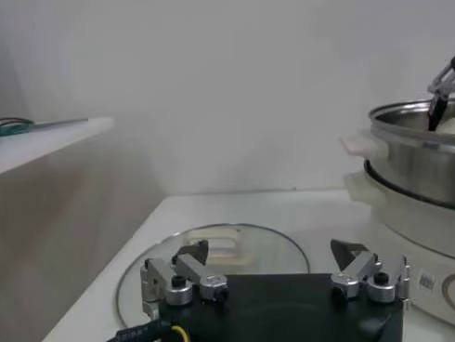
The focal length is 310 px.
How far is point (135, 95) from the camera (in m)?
0.693
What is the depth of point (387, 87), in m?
0.653
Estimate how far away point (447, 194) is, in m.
0.293
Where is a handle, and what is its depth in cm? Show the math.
Position in the image: (364, 145)
Endpoints: (343, 144), (386, 144)
Size in pixels = 386 - 343 = 43 px
Physical size ≈ 5.0 cm
Distance from the camera = focal length · physical size / size in pixels = 310 · 5.0 / 43 = 36.0 cm
